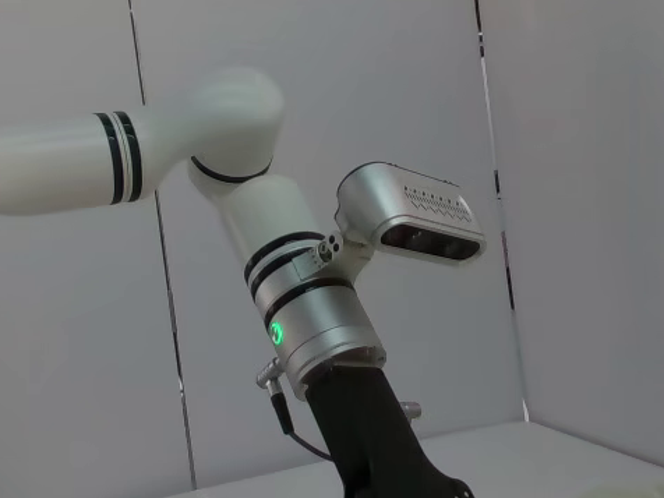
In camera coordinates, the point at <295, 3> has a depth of 37.4 inches.
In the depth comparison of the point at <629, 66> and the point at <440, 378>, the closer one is the point at <629, 66>.
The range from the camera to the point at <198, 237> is 36.4 inches.
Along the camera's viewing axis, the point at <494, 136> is 40.3 inches out.
